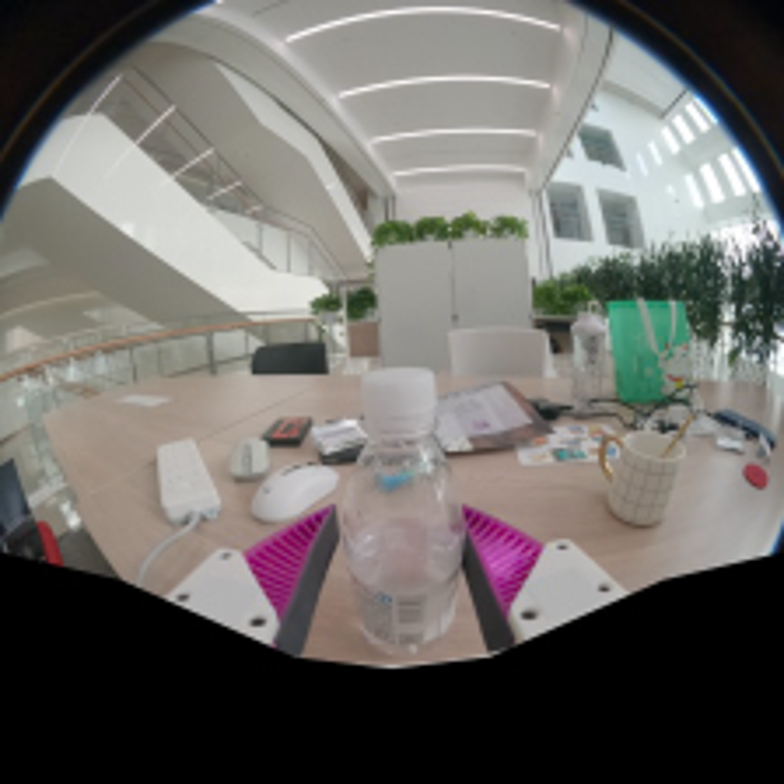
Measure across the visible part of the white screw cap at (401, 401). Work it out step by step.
True size ≈ 2.8 cm
Edge pixels: (366, 405), (436, 399)
Size in the image = √((436 - 366)² + (405 - 399)²) = 70 px
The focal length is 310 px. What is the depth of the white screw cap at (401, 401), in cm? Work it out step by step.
Distance from the camera = focal length · true size / size in the image = 310 · 2.8 / 70 = 12.4 cm
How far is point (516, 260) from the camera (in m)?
2.529
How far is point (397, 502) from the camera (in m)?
0.114
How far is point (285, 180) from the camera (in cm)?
422.7
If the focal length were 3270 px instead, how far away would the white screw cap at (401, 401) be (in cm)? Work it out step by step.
Distance from the camera = focal length · true size / size in the image = 3270 · 2.8 / 70 = 130.8 cm
